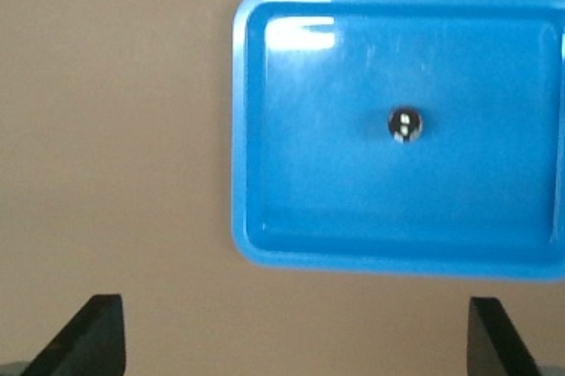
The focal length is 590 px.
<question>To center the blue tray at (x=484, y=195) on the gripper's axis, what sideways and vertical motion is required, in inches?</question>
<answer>right: 6.2 in and down: 2.3 in</answer>
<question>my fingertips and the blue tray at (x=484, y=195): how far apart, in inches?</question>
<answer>about 17.2 in</answer>
